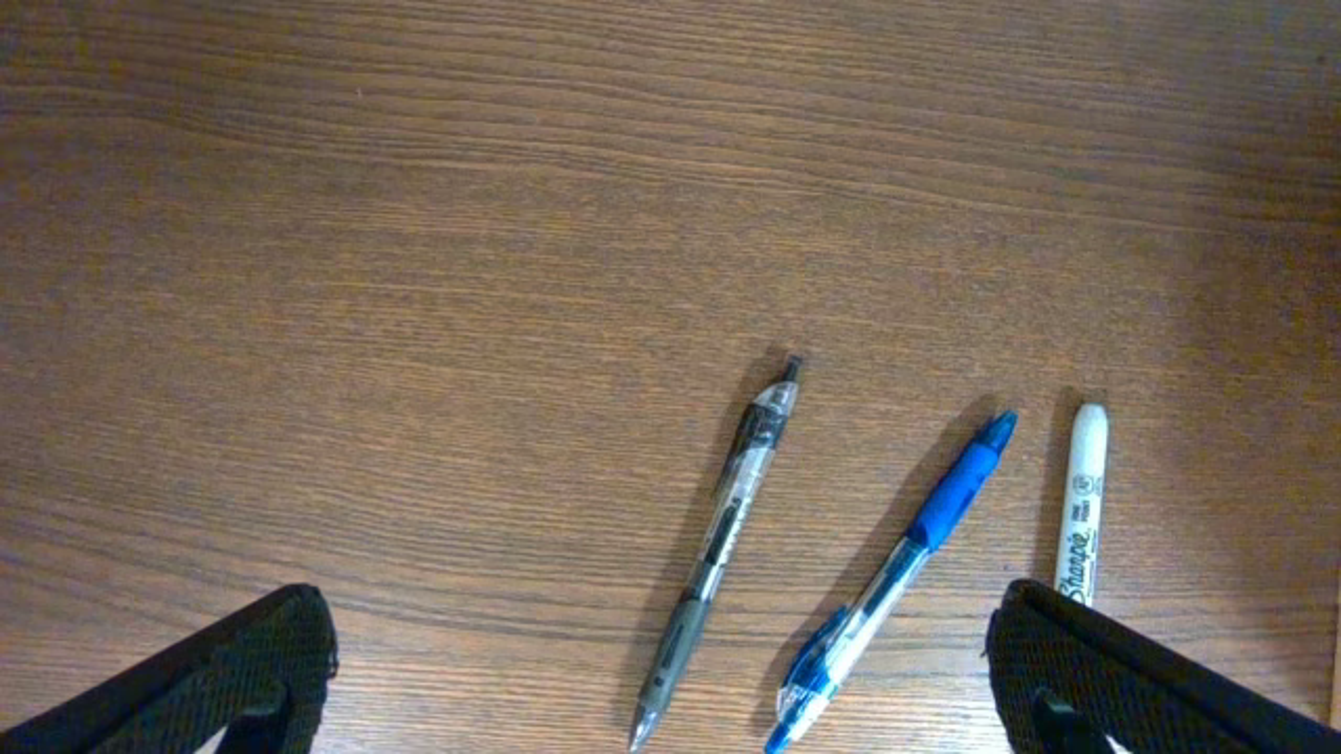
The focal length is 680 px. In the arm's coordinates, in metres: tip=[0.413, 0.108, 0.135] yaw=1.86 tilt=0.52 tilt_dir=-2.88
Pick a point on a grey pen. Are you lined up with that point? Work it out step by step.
Grey pen: at (770, 409)
Spot straight below the gripper: (661, 499)
Offset right in the image ≈ 0.037 m
Offset up in the image ≈ 0.032 m
Image right, in the arm's axes = (cos(yaw), sin(yaw)) = (cos(1.86), sin(1.86)) = (-0.285, 0.958)
Image up, in the arm's axes = (-sin(yaw), cos(yaw)) = (-0.958, -0.285)
Move = offset right · image right + offset up · image up = 0.037 · (-0.285, 0.958) + 0.032 · (-0.958, -0.285) = (-0.041, 0.026) m
Target = tip + move = (0.413, 0.108) + (-0.041, 0.026) = (0.372, 0.134) m
Length of the move = √((-0.041)² + 0.026²) = 0.049 m
Lined up (within 0.02 m)? 0.049 ≥ 0.02, so no
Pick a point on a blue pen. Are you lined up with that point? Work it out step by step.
Blue pen: at (826, 658)
Spot straight below the gripper: (661, 499)
Offset right in the image ≈ 0.056 m
Offset up in the image ≈ -0.052 m
Image right, in the arm's axes = (cos(yaw), sin(yaw)) = (cos(1.86), sin(1.86)) = (-0.285, 0.958)
Image up, in the arm's axes = (-sin(yaw), cos(yaw)) = (-0.958, -0.285)
Move = offset right · image right + offset up · image up = 0.056 · (-0.285, 0.958) + (-0.052) · (-0.958, -0.285) = (0.034, 0.068) m
Target = tip + move = (0.413, 0.108) + (0.034, 0.068) = (0.447, 0.176) m
Length of the move = √(0.034² + 0.068²) = 0.076 m
Lined up (within 0.02 m)? 0.076 ≥ 0.02, so no
